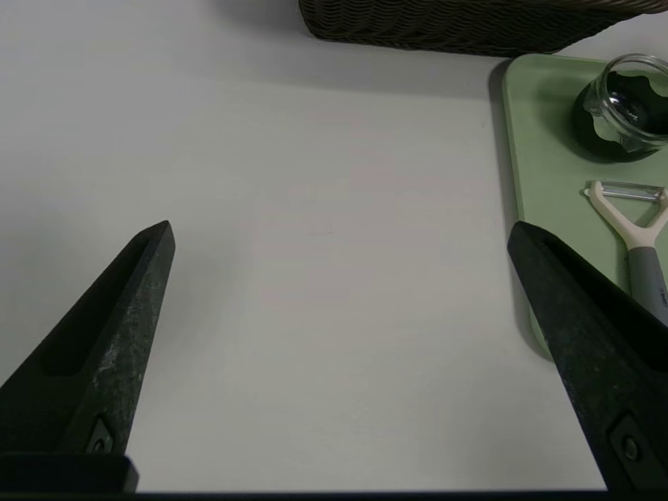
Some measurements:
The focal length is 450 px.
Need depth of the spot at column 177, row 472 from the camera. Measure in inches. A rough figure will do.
11 inches.
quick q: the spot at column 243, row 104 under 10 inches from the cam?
No.
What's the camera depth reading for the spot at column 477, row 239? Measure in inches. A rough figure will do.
14 inches.
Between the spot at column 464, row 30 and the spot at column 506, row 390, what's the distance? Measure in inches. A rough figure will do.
11 inches.
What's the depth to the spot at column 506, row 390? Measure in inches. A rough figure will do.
13 inches.
